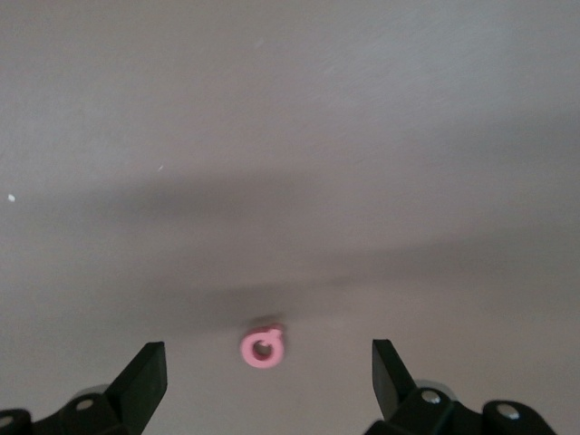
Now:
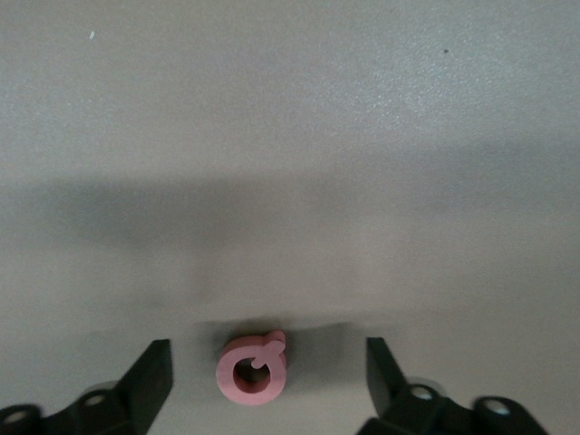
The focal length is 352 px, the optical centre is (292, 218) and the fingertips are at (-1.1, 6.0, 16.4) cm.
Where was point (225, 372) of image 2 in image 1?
[245, 348]
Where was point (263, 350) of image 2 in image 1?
[269, 335]
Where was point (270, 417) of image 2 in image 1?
[276, 375]
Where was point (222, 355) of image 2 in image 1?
[242, 338]
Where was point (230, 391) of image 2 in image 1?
[249, 359]
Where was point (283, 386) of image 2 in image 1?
[284, 356]
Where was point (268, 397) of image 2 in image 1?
[274, 363]
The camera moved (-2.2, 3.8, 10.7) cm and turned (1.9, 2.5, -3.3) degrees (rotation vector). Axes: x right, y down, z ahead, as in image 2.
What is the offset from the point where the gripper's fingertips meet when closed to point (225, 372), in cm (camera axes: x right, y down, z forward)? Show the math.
In image 1: (245, 348)
Lens distortion: small, but there's too little parallax to triangulate reliably
Estimated depth ≈ 15.9 cm
Right of the camera = (x - centre x) × depth / focal length = (225 - 292) × 15.9 / 352 = -3.0 cm
Down from the camera = (y - centre y) × depth / focal length = (372 - 218) × 15.9 / 352 = 7.0 cm
Offset = (right, down, depth) - fingertips = (-3.0, 7.0, 15.9) - (-1.1, 6.0, 16.4) = (-1.9, 1.0, -0.5) cm
Between the fingers? yes
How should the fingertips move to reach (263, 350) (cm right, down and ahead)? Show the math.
In image 1: (269, 335)
Lens distortion: small
Corrected for the turn = (269, 335) rotated by (-1.9, -2.5, 3.3) degrees = (246, 347)
Parallax in x = 246 - 263 = -17 px
Pixels from centre = 246 - 292 = -46 px
Depth = (focal length × move right - pixels from centre × move ahead) / parallax = (352 × (-2.2) - (-46) × 10.7) / (-17) = (-774.4 - (-492.2)) / (-17) = -282.2 / (-17) = 16.6 cm
Right of the camera = (x - centre x) × depth / focal length = (263 - 292) × 16.6 / 352 = -1.4 cm
Down from the camera = (y - centre y) × depth / focal length = (350 - 218) × 16.6 / 352 = 6.2 cm
Offset = (right, down, depth) - fingertips = (-1.4, 6.2, 16.6) - (-1.1, 6.0, 16.4) = (-0.3, 0.2, 0.2) cm
Between the fingers? yes
